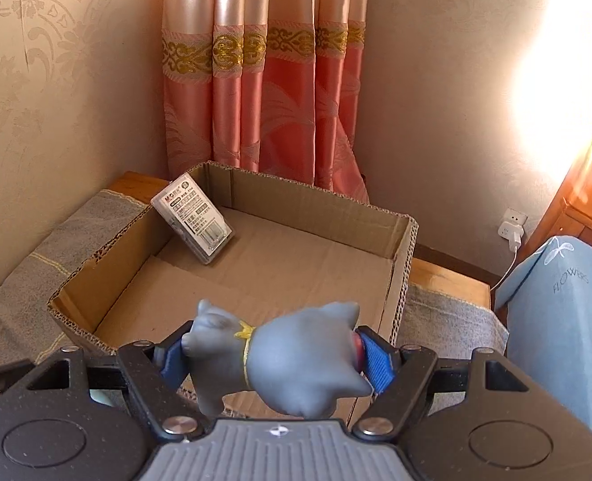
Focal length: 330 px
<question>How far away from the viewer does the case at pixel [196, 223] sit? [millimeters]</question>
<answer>332</answer>
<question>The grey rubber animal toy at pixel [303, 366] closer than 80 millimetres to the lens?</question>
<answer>no</answer>
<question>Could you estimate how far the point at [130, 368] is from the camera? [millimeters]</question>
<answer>74</answer>
